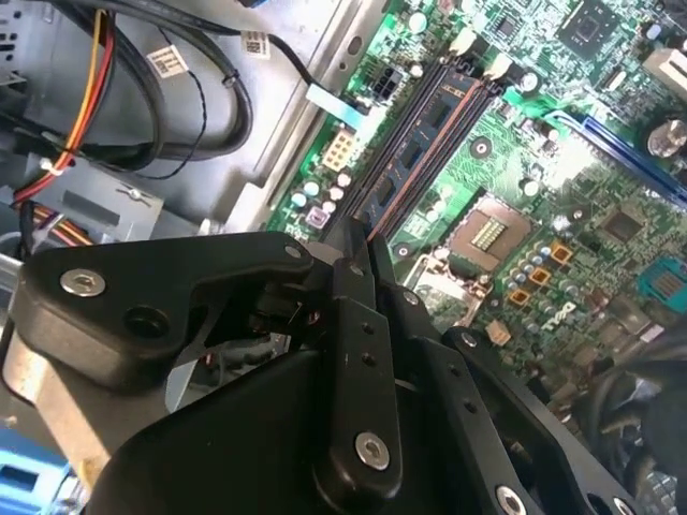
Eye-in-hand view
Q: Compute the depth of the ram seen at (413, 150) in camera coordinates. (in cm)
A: 22.4 centimeters
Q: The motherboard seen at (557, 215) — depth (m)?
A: 0.252 meters
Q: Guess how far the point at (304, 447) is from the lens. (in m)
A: 0.067 meters
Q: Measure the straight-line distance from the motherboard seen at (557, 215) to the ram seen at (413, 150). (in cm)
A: 10.0 centimeters
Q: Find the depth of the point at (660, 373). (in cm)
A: 22.5 centimeters
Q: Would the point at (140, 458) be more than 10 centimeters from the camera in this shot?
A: nope
